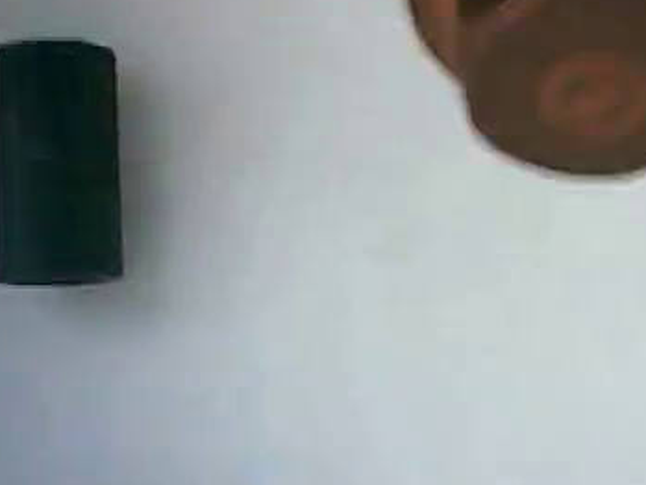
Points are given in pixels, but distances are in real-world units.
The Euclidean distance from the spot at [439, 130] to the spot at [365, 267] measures 49 millimetres.
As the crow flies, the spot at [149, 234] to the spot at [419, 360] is 95 millimetres.
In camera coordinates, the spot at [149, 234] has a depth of 265 millimetres.
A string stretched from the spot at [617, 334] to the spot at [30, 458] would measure 193 millimetres.
